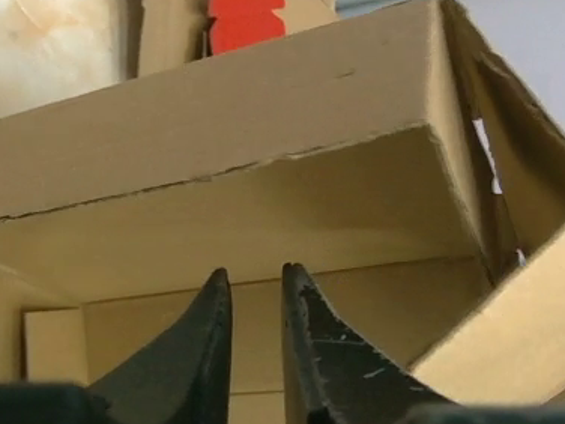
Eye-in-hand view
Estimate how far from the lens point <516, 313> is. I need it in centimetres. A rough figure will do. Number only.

15

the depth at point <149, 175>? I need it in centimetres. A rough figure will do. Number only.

15

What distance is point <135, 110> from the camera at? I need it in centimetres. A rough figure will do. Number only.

18

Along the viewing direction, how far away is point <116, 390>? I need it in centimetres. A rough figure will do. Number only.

8

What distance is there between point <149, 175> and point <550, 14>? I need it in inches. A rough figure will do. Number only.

32

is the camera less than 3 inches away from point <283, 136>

No

